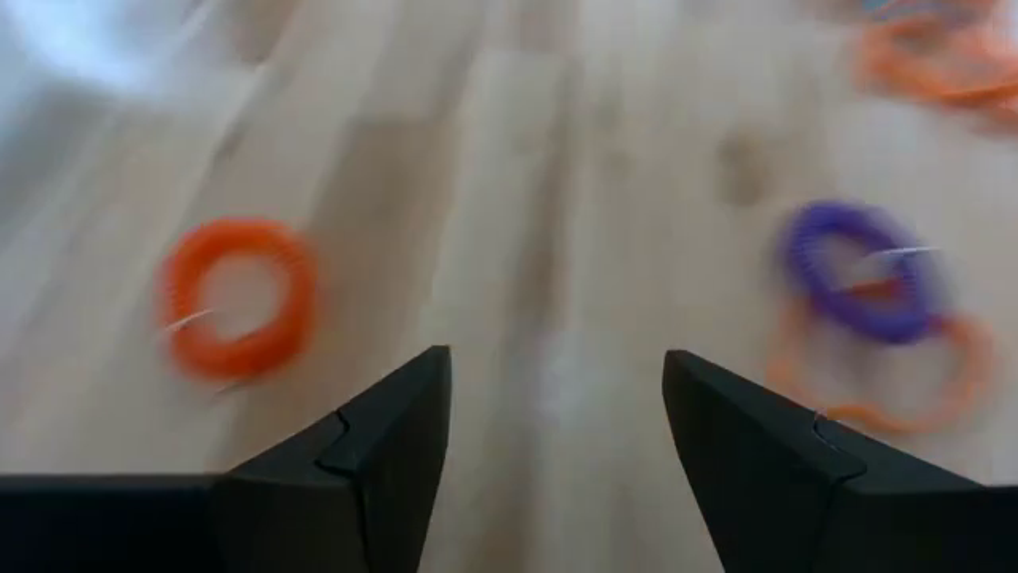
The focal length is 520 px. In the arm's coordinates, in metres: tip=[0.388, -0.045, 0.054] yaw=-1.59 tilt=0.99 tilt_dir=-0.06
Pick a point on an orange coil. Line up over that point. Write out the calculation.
Orange coil: pixel (239, 295)
Going straight down, the gripper lands at: (540, 444)
Offset right in the picture ≈ -0.093 m
Offset up in the picture ≈ 0.042 m
Picture right, in the arm's axes = (cos(yaw), sin(yaw)) = (cos(-1.59), sin(-1.59)) = (-0.019, -1.000)
Picture up, in the arm's axes = (-sin(yaw), cos(yaw)) = (1.000, -0.019)
Move = offset right × picture right + offset up × picture up = -0.093 × (-0.019, -1.000) + 0.042 × (1.000, -0.019) = (0.044, 0.092) m
New position = tip + move = (0.388, -0.045) + (0.044, 0.092) = (0.432, 0.047) m
Length of the move = √(0.044² + 0.092²) = 0.102 m
Lined up before the move (within 0.02 m)? 0.102 ≥ 0.02, so no
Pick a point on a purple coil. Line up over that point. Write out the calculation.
Purple coil: pixel (859, 271)
Going straight down, the gripper lands at: (540, 444)
Offset right in the picture ≈ 0.106 m
Offset up in the picture ≈ 0.055 m
Picture right, in the arm's axes = (cos(yaw), sin(yaw)) = (cos(-1.59), sin(-1.59)) = (-0.019, -1.000)
Picture up, in the arm's axes = (-sin(yaw), cos(yaw)) = (1.000, -0.019)
Move = offset right × picture right + offset up × picture up = 0.106 × (-0.019, -1.000) + 0.055 × (1.000, -0.019) = (0.053, -0.107) m
New position = tip + move = (0.388, -0.045) + (0.053, -0.107) = (0.441, -0.152) m
Length of the move = √(0.053² + (-0.107)²) = 0.119 m
Lined up before the move (within 0.02 m)? 0.119 ≥ 0.02, so no
